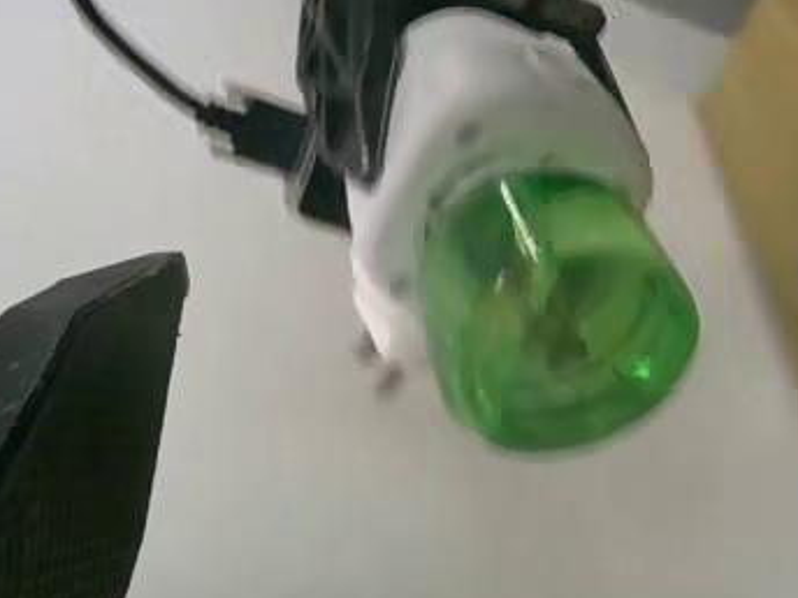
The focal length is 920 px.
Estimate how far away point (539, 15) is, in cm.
22.7
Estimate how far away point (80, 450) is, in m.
0.070
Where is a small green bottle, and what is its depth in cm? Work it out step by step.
Location: (604, 325)
Edges: (524, 174), (591, 441)
Size in the image = √((591 − 524)² + (441 − 174)²) = 275 px
True size ≈ 4.6 cm
Distance = focal length × true size / size in the image = 920 × 4.6 / 275 = 15.4 cm
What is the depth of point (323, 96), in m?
0.206
